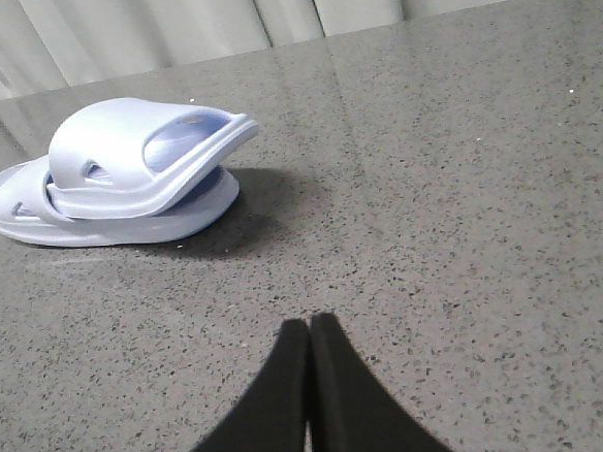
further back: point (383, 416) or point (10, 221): point (10, 221)
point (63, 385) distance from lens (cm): 28.5
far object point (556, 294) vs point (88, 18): point (88, 18)
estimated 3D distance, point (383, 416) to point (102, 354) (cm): 25.7
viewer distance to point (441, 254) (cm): 26.7
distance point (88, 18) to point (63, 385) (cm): 58.3
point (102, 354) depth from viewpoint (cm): 29.4
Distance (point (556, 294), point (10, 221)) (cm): 39.0
